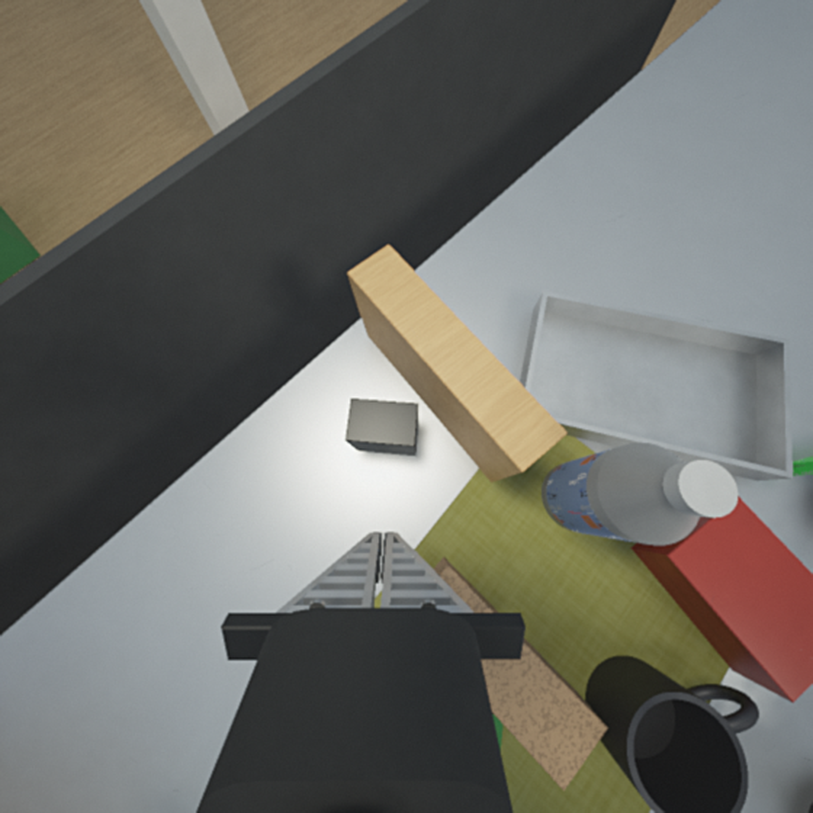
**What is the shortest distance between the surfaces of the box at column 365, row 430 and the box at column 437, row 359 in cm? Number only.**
1.5

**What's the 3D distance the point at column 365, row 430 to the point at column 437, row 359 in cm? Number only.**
9.4

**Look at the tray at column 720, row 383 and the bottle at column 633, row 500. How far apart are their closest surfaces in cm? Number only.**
2.6

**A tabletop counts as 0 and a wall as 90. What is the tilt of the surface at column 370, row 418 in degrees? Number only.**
0

